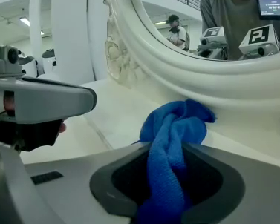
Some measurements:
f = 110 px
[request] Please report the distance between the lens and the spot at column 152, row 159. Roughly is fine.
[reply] Approximately 9 cm.
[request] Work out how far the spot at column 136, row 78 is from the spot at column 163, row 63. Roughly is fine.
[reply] 13 cm
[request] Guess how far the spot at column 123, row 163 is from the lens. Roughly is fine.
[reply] About 8 cm from the camera.
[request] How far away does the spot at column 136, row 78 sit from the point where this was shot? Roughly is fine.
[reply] Maybe 31 cm.
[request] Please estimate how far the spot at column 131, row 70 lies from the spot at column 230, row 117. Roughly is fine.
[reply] Roughly 28 cm in a straight line.
